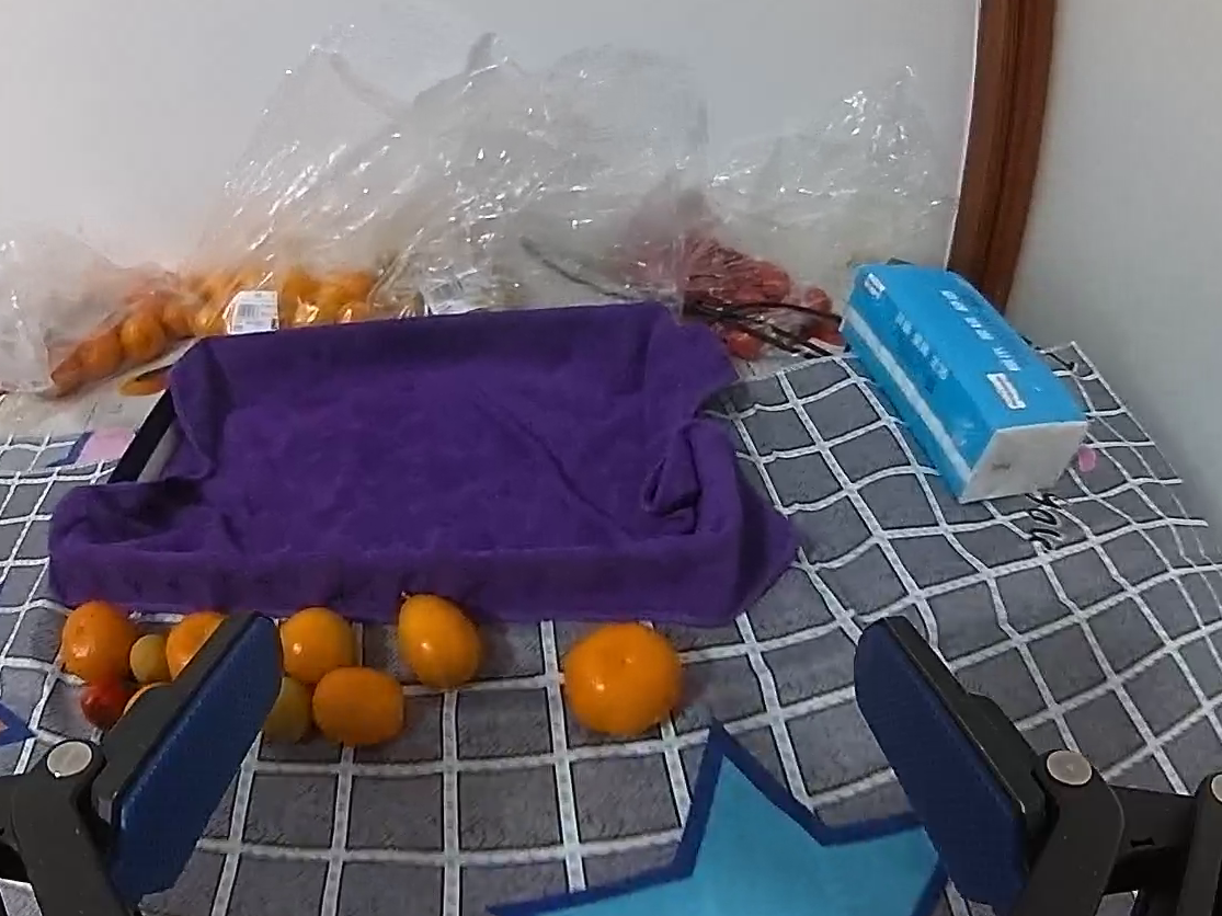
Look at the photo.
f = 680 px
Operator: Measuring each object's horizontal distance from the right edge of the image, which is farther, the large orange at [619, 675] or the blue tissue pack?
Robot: The large orange
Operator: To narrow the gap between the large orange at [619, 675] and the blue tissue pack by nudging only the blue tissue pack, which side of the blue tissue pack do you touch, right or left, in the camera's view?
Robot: Right
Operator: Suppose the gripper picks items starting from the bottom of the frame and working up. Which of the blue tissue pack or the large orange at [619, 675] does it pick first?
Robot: The large orange
